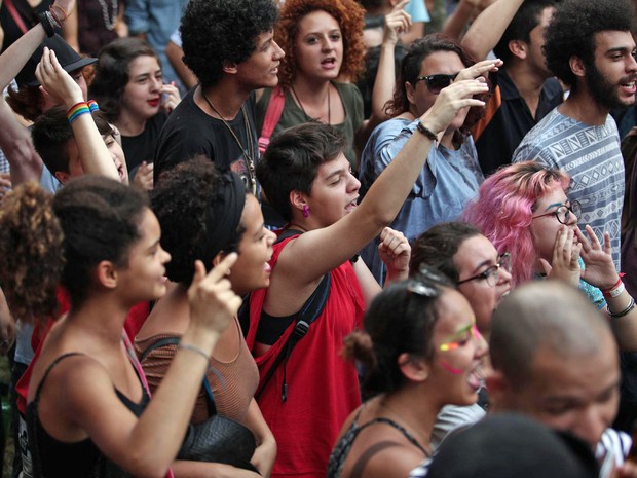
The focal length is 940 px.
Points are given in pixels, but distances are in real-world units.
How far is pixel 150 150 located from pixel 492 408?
3.78 metres

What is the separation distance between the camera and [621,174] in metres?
4.97

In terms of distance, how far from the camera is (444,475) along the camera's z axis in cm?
178

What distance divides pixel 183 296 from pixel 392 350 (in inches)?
31.5

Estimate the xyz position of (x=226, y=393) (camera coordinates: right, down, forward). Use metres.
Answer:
(-0.30, 0.50, 3.04)

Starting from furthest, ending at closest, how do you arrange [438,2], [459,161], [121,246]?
[438,2], [459,161], [121,246]

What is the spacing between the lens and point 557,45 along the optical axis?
5184mm

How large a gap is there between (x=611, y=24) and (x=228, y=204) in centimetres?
292

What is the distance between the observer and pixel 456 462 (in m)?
1.75

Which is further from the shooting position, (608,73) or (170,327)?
(608,73)

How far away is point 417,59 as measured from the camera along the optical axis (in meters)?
4.81

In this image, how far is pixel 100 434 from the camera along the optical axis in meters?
2.38

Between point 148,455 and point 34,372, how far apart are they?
0.47 meters

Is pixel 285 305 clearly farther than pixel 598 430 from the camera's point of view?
Yes

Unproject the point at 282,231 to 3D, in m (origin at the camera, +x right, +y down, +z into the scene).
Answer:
(-0.15, -0.03, 3.74)

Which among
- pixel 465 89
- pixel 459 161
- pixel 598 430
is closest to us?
pixel 598 430

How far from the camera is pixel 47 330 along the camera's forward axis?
3062 millimetres

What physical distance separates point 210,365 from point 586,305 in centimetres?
135

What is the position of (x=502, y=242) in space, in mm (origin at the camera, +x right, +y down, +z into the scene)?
(787, 13, 4008)

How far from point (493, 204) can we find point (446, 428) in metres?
1.44

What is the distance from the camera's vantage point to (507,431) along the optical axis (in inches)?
68.1

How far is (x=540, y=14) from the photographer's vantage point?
5812mm
